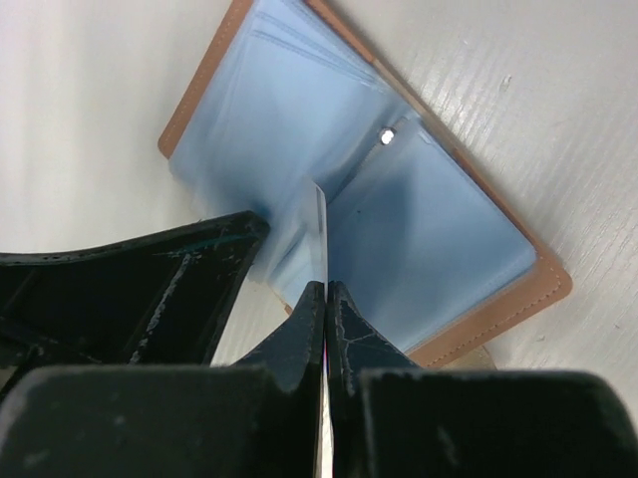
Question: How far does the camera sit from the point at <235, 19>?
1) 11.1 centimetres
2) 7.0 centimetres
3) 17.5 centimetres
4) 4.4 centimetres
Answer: 3

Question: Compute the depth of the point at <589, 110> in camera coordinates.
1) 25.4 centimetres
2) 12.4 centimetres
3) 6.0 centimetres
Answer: 2

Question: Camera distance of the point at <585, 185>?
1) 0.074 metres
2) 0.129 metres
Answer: 2

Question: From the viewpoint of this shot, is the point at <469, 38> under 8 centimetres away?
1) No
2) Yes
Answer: 1

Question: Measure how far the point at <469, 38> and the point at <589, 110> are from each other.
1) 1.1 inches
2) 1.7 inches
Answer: 2

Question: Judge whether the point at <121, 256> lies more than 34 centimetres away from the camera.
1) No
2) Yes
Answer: 1

